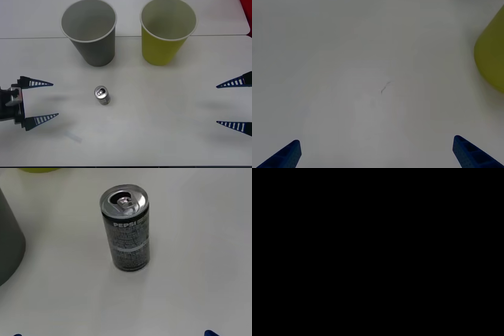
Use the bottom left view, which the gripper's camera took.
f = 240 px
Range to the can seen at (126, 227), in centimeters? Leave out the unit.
25.1
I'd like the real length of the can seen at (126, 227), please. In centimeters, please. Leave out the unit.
10.9
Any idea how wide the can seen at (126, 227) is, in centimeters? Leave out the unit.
4.8
